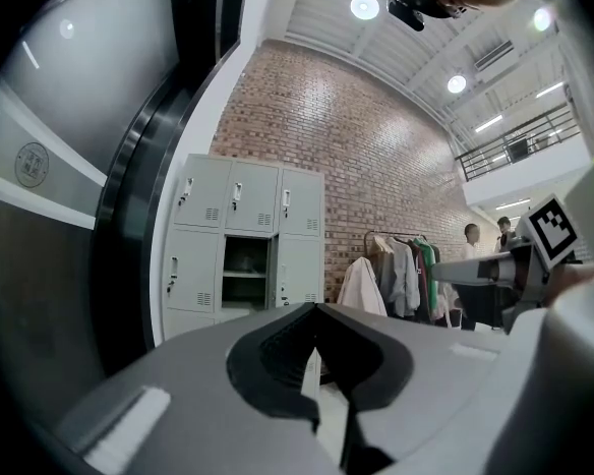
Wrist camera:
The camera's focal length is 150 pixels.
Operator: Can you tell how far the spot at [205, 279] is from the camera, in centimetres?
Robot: ~70.6 centimetres
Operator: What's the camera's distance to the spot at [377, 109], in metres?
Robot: ~1.840 metres
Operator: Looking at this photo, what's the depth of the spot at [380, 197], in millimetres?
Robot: ~1595 millimetres
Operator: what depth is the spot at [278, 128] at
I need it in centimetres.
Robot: ~136.5 centimetres
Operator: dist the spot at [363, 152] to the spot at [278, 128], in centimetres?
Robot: ~104.3 centimetres
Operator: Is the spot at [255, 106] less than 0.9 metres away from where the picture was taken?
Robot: No
